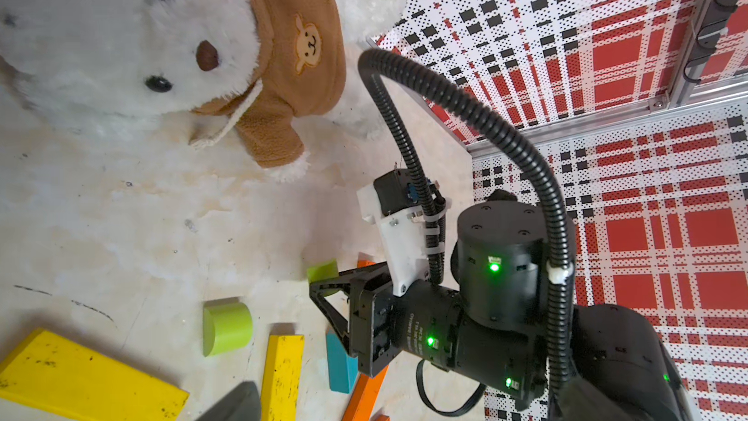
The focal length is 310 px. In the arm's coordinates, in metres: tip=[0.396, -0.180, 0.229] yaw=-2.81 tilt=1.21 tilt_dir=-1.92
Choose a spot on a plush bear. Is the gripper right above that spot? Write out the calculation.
Plush bear: pixel (121, 30)
Going straight down, the gripper lands at: (136, 369)
Error right in the picture ~ -0.066 m
Error up in the picture ~ 0.149 m
Picture right, in the arm's axes = (cos(yaw), sin(yaw)) = (cos(-2.81), sin(-2.81)) = (-0.946, -0.326)
Picture up, in the arm's axes = (-sin(yaw), cos(yaw)) = (0.326, -0.946)
Move = error right * picture right + error up * picture up = -0.066 * (-0.946, -0.326) + 0.149 * (0.326, -0.946) = (0.111, -0.119) m
New position = tip + move = (0.396, -0.180) + (0.111, -0.119) = (0.507, -0.299) m
Distance to move = sqrt(0.111**2 + (-0.119)**2) = 0.163 m
Lined up (within 0.02 m)? 0.163 >= 0.02, so no
